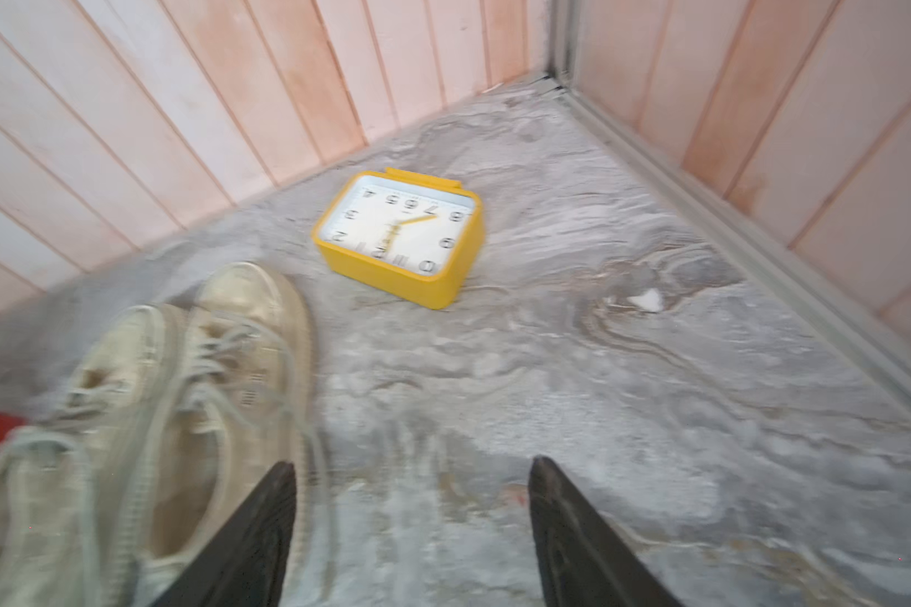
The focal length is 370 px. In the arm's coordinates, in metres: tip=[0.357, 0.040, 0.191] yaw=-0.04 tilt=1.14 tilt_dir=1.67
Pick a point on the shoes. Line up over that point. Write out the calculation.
Shoes: at (251, 333)
Where the gripper would land: (498, 538)
Offset right in the picture ≈ -0.189 m
Offset up in the picture ≈ 0.137 m
Picture right, in the arm's axes = (cos(yaw), sin(yaw)) = (cos(-0.04), sin(-0.04)) = (0.999, -0.040)
Picture up, in the arm's axes = (-sin(yaw), cos(yaw)) = (0.040, 0.999)
Move = offset right × picture right + offset up × picture up = -0.189 × (0.999, -0.040) + 0.137 × (0.040, 0.999) = (-0.183, 0.144) m
New position = tip + move = (0.357, 0.040) + (-0.183, 0.144) = (0.174, 0.184) m
Distance to move = √((-0.183)² + 0.144²) = 0.233 m
Lined up before the move (within 0.02 m)? 0.233 ≥ 0.02, so no
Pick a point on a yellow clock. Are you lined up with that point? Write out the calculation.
Yellow clock: at (401, 236)
Where the gripper would land: (498, 538)
Offset right in the picture ≈ -0.059 m
Offset up in the picture ≈ 0.217 m
Picture right, in the arm's axes = (cos(yaw), sin(yaw)) = (cos(-0.04), sin(-0.04)) = (0.999, -0.040)
Picture up, in the arm's axes = (-sin(yaw), cos(yaw)) = (0.040, 0.999)
Move = offset right × picture right + offset up × picture up = -0.059 × (0.999, -0.040) + 0.217 × (0.040, 0.999) = (-0.050, 0.219) m
New position = tip + move = (0.357, 0.040) + (-0.050, 0.219) = (0.307, 0.259) m
Distance to move = √((-0.050)² + 0.219²) = 0.225 m
Lined up (within 0.02 m)? 0.225 ≥ 0.02, so no
